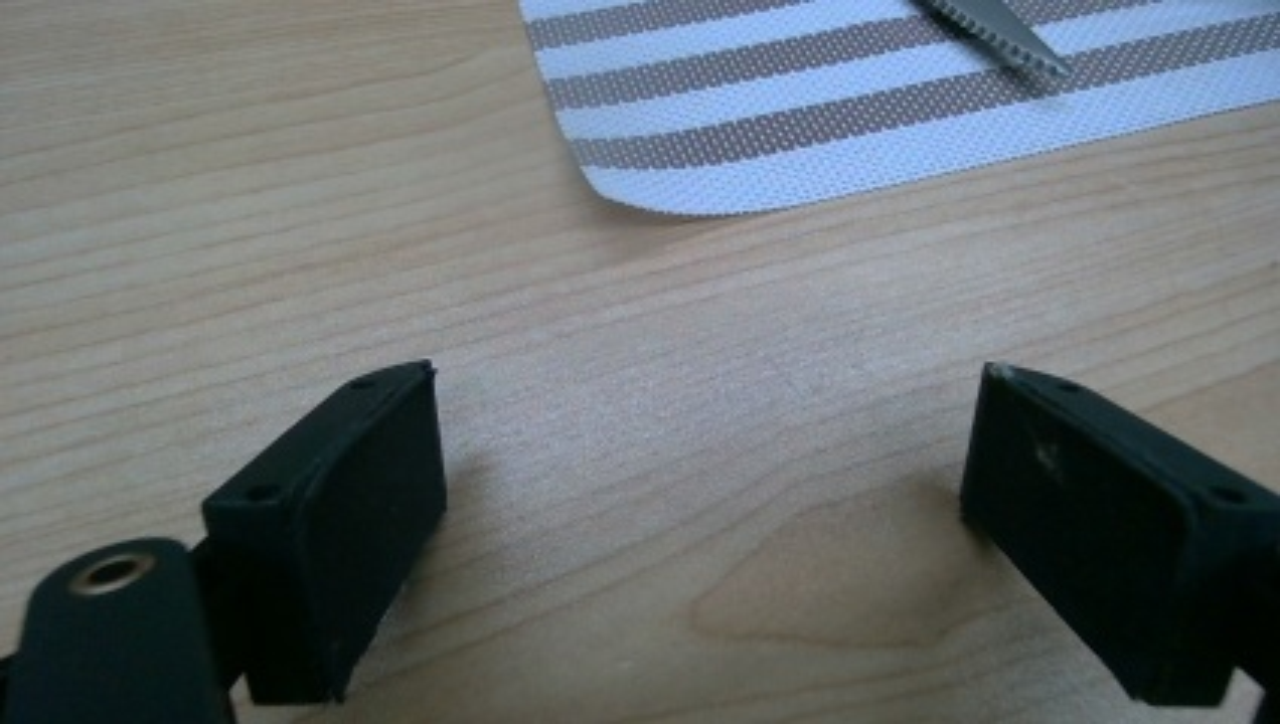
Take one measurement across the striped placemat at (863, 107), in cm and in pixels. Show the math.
True size ≈ 15.1 cm
Edge pixels: (553, 107), (1239, 107)
Size in the image = 1239 − 553 = 686 px
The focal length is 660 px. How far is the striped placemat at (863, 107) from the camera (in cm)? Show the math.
Distance = focal length × true size / size in the image = 660 × 15.1 / 686 = 14.5 cm
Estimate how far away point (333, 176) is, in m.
0.132
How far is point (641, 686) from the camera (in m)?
0.089
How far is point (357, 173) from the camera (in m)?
0.133
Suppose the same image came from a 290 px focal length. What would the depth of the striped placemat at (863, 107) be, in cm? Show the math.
Distance = focal length × true size / size in the image = 290 × 15.1 / 686 = 6.4 cm
